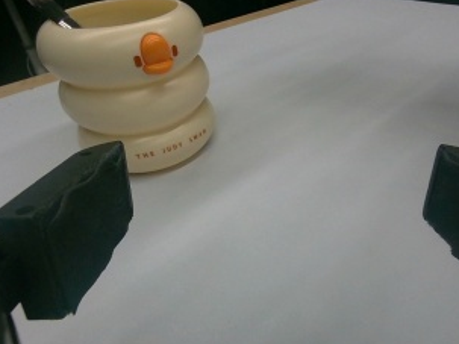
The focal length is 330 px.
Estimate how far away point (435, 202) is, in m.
0.088
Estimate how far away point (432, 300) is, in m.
0.151
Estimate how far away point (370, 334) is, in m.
0.141
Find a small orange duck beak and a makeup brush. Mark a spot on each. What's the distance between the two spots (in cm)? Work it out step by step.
Small orange duck beak: pixel (155, 59), depth ≈ 18.5 cm
Makeup brush: pixel (55, 15), depth ≈ 19.7 cm
Offset across the image ≈ 7.1 cm
Depth offset = 19.7 − 18.5 = 1.2 cm
Straight-line distance = √(offset across the image² + depth offset²) = √(7.1² + 1.2²) = 7.2 cm
